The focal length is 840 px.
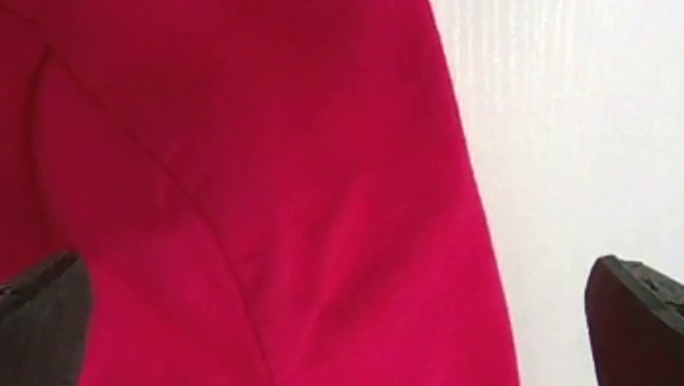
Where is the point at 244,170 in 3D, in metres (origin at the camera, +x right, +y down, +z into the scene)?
(-0.020, -0.005, 0.176)

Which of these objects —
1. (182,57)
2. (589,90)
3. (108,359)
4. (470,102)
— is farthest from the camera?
(589,90)

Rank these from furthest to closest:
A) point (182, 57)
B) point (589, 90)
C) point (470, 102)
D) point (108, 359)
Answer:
point (589, 90), point (470, 102), point (108, 359), point (182, 57)

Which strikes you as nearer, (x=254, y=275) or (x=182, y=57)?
(x=182, y=57)

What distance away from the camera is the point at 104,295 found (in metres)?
0.169

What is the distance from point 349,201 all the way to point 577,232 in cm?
9.7

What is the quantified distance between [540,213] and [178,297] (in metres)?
0.114

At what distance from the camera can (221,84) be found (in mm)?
165

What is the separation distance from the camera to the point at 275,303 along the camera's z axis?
194 millimetres

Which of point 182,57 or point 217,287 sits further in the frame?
point 217,287

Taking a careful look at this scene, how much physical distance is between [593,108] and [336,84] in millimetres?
91

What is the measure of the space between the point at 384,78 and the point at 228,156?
0.038 meters

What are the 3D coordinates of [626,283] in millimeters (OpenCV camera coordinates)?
(43, 14, 127)

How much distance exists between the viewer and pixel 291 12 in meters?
0.163

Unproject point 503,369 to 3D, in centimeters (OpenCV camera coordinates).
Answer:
(4.9, 5.3, 25.5)

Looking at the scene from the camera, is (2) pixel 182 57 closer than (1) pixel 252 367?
Yes

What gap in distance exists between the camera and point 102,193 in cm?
16.0

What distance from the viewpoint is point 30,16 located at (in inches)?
5.48

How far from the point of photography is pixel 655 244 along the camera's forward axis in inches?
11.40

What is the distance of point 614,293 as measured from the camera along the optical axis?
0.432 ft

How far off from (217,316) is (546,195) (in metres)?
0.106

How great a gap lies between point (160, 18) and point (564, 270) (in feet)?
0.535

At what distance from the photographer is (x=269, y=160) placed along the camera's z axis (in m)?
0.178
